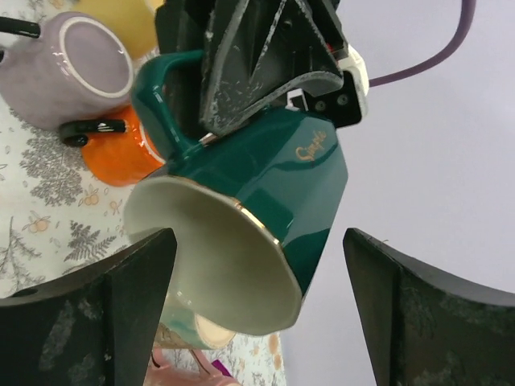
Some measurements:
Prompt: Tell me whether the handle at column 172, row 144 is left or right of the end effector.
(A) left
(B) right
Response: (A) left

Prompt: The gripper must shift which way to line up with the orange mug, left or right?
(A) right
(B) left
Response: (B) left

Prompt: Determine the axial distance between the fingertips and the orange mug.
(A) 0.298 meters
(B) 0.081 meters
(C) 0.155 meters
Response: (C) 0.155 meters

